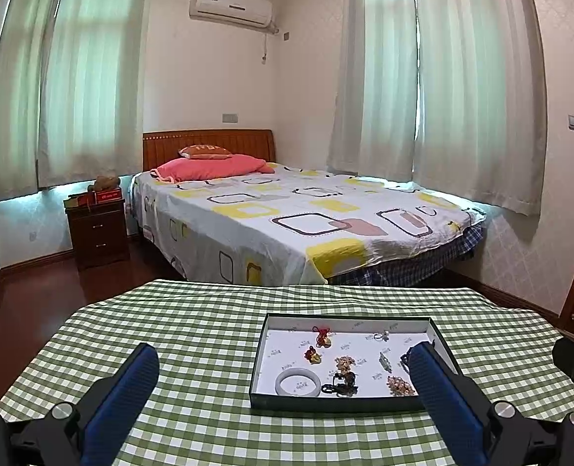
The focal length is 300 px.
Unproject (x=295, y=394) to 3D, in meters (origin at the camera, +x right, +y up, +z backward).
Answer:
(0.013, -0.236, -0.403)

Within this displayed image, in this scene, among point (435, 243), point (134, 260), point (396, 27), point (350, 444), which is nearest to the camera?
point (350, 444)

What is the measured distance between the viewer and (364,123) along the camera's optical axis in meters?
2.091

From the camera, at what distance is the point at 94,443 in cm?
5.6

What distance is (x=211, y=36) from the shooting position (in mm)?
2426

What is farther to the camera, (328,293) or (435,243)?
(435,243)

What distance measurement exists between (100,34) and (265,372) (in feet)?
8.774

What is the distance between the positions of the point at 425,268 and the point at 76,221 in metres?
2.177

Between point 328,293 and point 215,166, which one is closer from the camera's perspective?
point 328,293

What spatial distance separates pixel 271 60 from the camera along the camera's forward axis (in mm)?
2899

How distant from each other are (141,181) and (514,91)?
2561 mm

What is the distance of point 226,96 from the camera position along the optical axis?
2742 mm

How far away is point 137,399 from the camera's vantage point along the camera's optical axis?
3.33 inches

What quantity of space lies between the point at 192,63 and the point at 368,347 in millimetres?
2809

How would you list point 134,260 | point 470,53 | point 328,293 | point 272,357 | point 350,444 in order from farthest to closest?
1. point 134,260
2. point 470,53
3. point 328,293
4. point 272,357
5. point 350,444

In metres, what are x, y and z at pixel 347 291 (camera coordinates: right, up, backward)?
(0.154, -0.148, -0.754)

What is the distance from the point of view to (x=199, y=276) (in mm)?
1318

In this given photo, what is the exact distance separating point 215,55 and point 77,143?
150.0 centimetres

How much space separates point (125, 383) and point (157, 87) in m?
2.794

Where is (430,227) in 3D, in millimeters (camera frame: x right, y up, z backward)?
(662, 38, -1302)

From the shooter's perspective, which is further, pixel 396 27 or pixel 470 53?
pixel 396 27

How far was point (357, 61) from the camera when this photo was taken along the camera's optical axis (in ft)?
6.743

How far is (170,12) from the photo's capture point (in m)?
2.085
